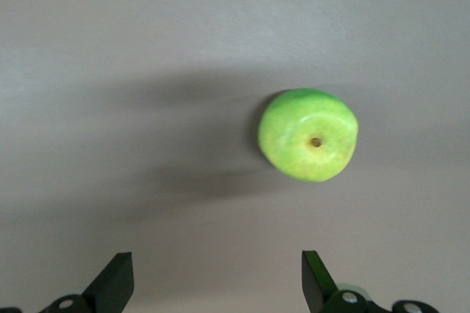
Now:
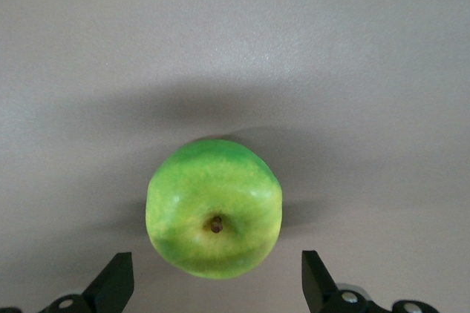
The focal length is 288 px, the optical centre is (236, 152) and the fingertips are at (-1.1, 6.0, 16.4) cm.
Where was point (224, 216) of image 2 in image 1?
[322, 137]
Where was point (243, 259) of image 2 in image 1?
[333, 166]
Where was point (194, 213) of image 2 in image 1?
[306, 132]
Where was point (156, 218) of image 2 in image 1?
[277, 135]
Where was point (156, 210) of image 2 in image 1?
[278, 130]
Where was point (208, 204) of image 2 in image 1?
[316, 126]
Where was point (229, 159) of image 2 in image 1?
[329, 97]
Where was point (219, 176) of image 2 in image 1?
[325, 107]
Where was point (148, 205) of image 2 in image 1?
[270, 128]
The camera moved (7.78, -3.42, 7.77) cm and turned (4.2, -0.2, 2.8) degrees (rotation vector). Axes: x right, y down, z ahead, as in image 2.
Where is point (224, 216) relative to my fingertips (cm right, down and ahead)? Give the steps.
In image 1: (322, 137)
Lens distortion: small
Corrected for the turn = (322, 137) rotated by (-4.2, 0.2, -2.8) degrees = (323, 154)
Parallax in x = 323 - 224 = 99 px
Pixels from centre = 323 - 236 = 87 px
Depth = (focal length · move right - pixels from centre · move ahead) / parallax = (288 · 7.78 - 87 · 7.77) / 99 = (2240.64 - 675.99) / 99 = 1564.65 / 99 = 15.8 cm
Right of the camera = (x - centre x) · depth / focal length = (224 - 236) · 15.8 / 288 = -0.7 cm
Down from the camera = (y - centre y) · depth / focal length = (216 - 152) · 15.8 / 288 = 3.5 cm
Offset = (right, down, depth) - fingertips = (-0.7, 3.5, 15.8) - (-1.1, 6.0, 16.4) = (0.4, -2.5, -0.6) cm
Between the fingers? no
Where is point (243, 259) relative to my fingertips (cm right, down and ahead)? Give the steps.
In image 1: (333, 166)
Lens distortion: small
Corrected for the turn = (333, 166) rotated by (-4.2, 0.2, -2.8) degrees = (336, 182)
Parallax in x = 336 - 243 = 93 px
Pixels from centre = 336 - 236 = 100 px
Depth = (focal length · move right - pixels from centre · move ahead) / parallax = (288 · 7.78 - 100 · 7.77) / 93 = (2240.64 - 777) / 93 = 1463.64 / 93 = 15.7 cm
Right of the camera = (x - centre x) · depth / focal length = (243 - 236) · 15.7 / 288 = 0.4 cm
Down from the camera = (y - centre y) · depth / focal length = (259 - 152) · 15.7 / 288 = 5.8 cm
Offset = (right, down, depth) - fingertips = (0.4, 5.8, 15.7) - (-1.1, 6.0, 16.4) = (1.5, -0.2, -0.7) cm
Between the fingers? yes
